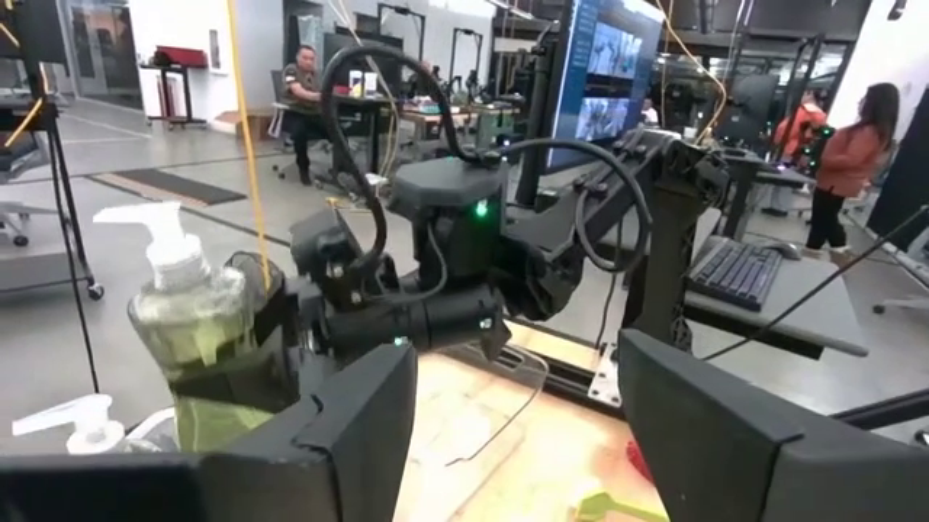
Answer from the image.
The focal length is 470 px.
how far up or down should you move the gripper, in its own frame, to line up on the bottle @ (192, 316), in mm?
60 mm down
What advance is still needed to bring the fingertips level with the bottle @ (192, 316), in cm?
13.7 cm
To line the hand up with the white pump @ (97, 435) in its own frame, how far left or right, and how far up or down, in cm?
22.1 cm left; 12.6 cm down
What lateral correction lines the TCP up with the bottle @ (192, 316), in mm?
164 mm left
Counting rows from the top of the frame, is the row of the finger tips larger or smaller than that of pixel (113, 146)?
larger
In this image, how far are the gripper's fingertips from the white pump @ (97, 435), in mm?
280 mm
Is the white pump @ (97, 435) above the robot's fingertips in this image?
no
